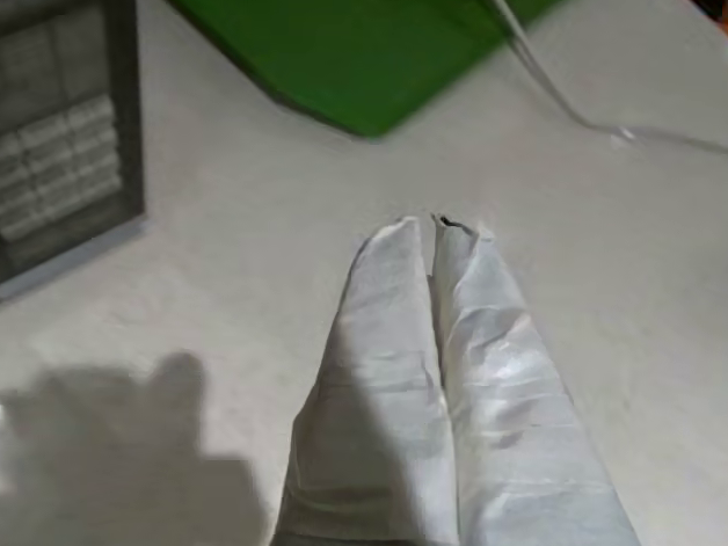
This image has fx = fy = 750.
Question: Compute the depth of the spot at (654,390) in camera coordinates.
A) 249 mm
B) 525 mm
C) 1106 mm
Answer: B)

Question: Compute the depth of the spot at (157,346) in camera coordinates.
A) 462 mm
B) 1609 mm
C) 248 mm
D) 863 mm
Answer: A)

Question: Compute the depth of the spot at (397,155) in camera coordinates.
A) 569 mm
B) 3559 mm
C) 1049 mm
D) 1932 mm
Answer: A)

Question: Compute the depth of the spot at (140,495) in camera coordinates.
A) 1937 mm
B) 420 mm
C) 902 mm
D) 196 mm
Answer: B)

Question: Compute the depth of the spot at (197,186) in camera coordinates.
A) 1020 mm
B) 522 mm
Answer: B)

Question: Compute the depth of the spot at (364,72) in camera coordinates.
A) 909 mm
B) 397 mm
C) 262 mm
D) 600 mm
Answer: D)

Question: Range to the spot at (562,340)?
A) 2069 mm
B) 524 mm
C) 4110 mm
D) 1041 mm
Answer: B)

Question: If you measured straight from the spot at (397,155) to the spot at (364,72) with a ruler, what would you get?
A) 23 mm
B) 82 mm
C) 154 mm
D) 44 mm
Answer: B)

